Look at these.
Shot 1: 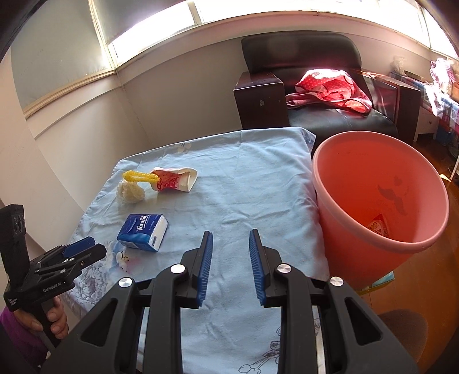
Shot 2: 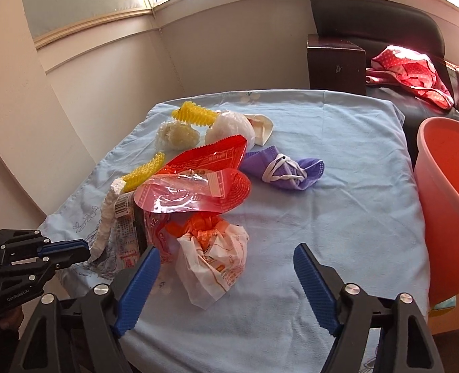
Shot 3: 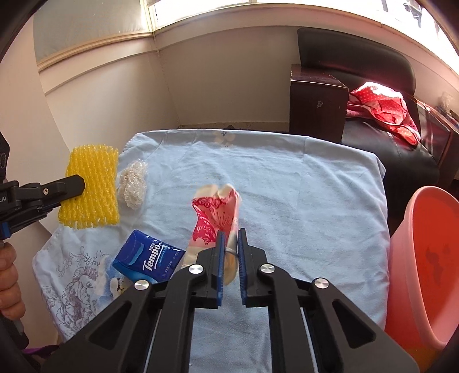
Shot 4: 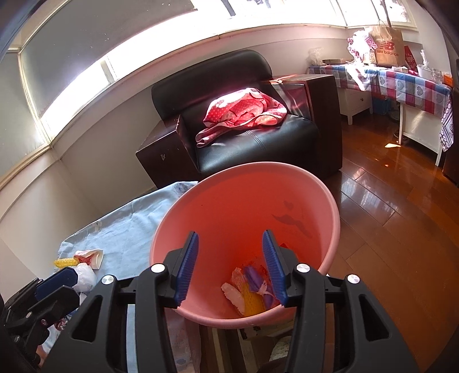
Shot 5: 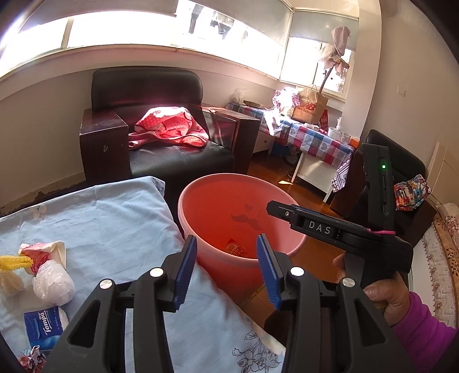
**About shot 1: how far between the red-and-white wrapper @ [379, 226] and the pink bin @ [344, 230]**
0.227 m

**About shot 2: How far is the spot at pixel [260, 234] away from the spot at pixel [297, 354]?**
0.106 m

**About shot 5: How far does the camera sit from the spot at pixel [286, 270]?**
0.081 m

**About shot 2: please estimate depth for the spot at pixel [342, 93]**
0.311 m

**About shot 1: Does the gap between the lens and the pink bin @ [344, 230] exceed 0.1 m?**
yep

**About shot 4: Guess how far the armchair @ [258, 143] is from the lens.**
0.698 m

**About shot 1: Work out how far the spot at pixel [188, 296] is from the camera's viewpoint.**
0.064 m

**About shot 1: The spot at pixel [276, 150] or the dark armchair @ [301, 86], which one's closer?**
the spot at pixel [276, 150]

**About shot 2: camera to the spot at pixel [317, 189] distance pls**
0.199 m

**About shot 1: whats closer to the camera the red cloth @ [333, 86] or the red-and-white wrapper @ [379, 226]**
the red-and-white wrapper

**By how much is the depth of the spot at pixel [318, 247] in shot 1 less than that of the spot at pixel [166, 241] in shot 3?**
0.030 m

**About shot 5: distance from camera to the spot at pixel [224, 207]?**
0.408 m

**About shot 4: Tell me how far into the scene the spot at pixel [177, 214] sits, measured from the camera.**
0.255 m

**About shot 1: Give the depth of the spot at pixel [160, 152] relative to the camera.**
0.446 m

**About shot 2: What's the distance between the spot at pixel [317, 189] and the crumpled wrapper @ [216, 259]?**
0.128 m

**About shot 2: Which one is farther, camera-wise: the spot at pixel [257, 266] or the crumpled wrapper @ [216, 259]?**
the spot at pixel [257, 266]

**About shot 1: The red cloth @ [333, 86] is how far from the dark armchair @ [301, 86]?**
0.175 m

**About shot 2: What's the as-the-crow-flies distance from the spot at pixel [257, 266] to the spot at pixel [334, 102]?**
0.310 m

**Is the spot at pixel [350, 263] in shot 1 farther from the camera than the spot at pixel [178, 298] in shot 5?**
yep

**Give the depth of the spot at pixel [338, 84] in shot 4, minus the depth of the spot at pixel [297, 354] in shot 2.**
0.951 m

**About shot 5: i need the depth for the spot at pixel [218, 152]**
0.908 m

